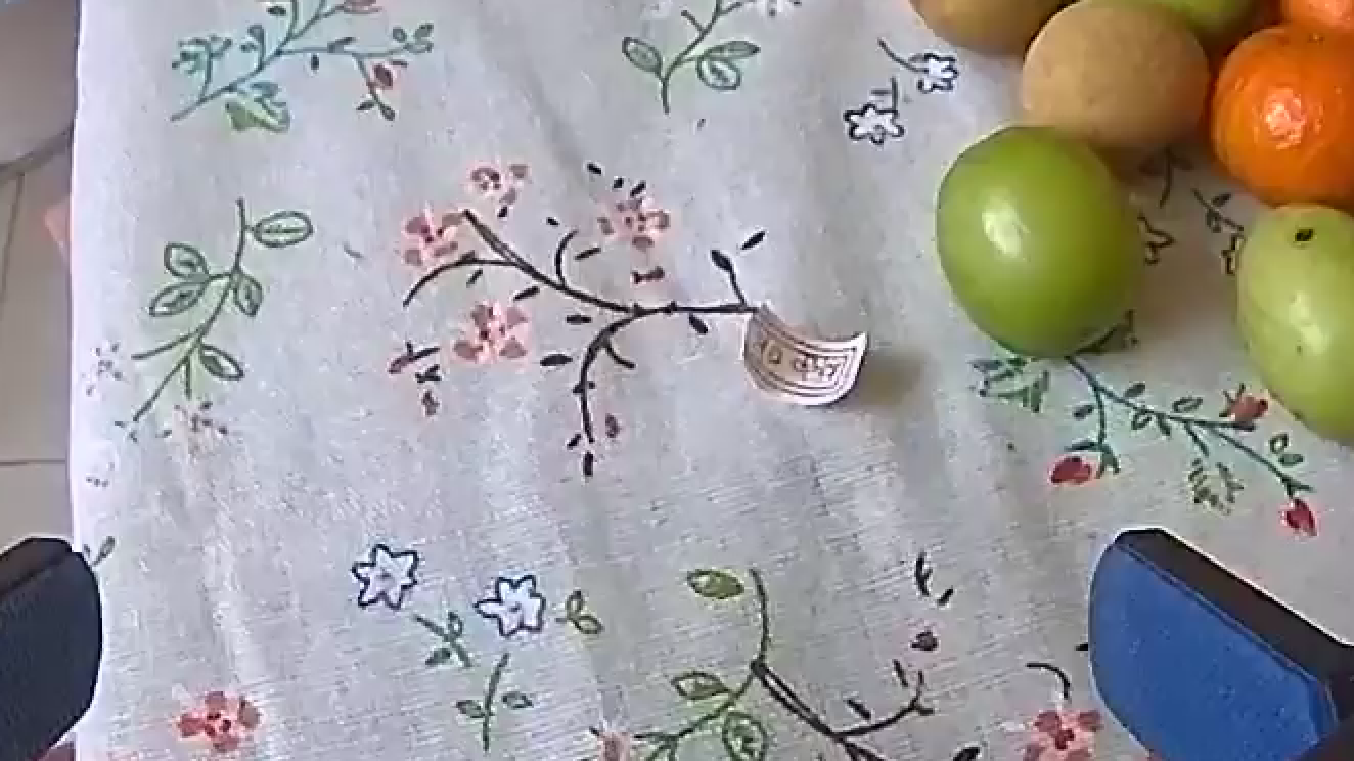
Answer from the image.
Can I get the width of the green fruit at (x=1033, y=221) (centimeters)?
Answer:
Approximately 2.8 centimeters.
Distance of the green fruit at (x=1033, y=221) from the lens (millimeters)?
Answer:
Approximately 205 millimeters.
